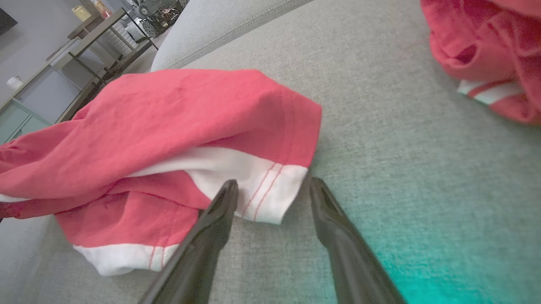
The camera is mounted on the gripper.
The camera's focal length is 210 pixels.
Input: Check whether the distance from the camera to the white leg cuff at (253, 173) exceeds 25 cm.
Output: No
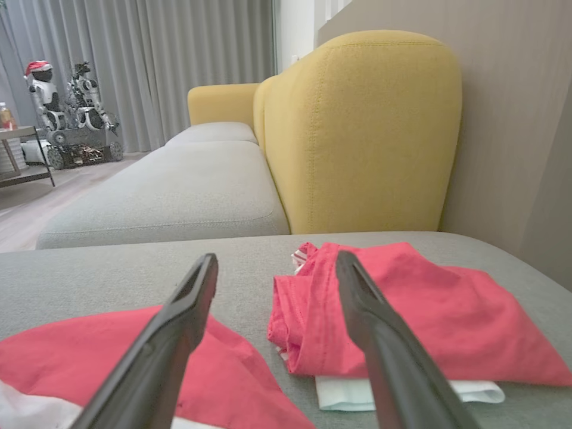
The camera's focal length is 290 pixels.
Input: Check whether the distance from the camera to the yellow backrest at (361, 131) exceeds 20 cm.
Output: Yes
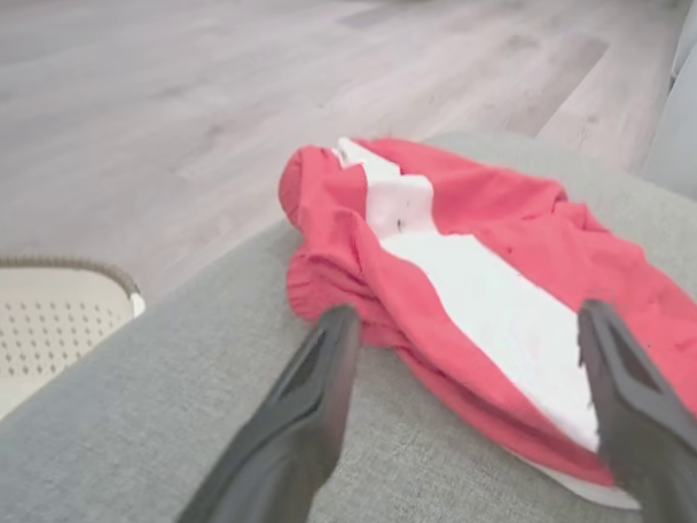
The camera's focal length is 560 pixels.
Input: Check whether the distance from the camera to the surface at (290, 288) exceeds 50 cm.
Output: No
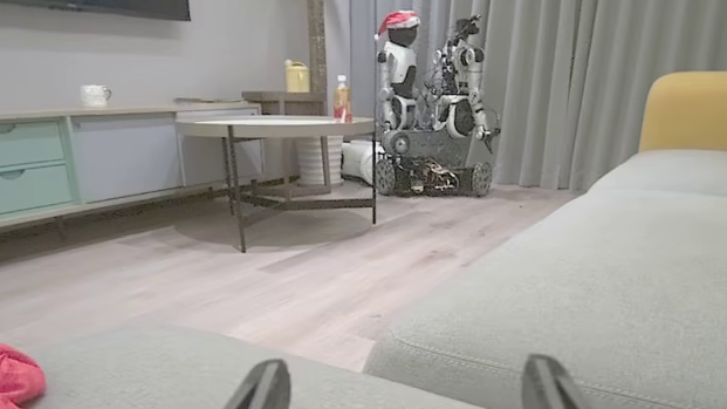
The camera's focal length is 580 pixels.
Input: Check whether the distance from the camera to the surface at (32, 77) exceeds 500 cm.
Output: No
